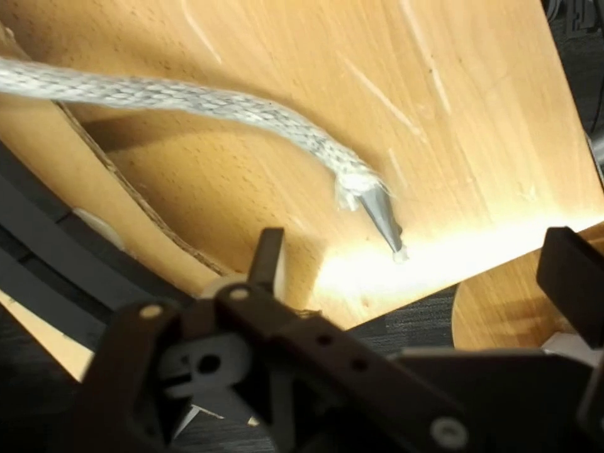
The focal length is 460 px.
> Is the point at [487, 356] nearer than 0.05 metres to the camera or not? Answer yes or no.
no
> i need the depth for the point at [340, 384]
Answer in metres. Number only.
0.079
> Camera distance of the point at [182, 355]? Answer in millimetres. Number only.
109
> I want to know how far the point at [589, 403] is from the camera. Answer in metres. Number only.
0.069
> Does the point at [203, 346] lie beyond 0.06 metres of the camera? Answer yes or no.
yes
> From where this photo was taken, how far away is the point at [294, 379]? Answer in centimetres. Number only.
9.3
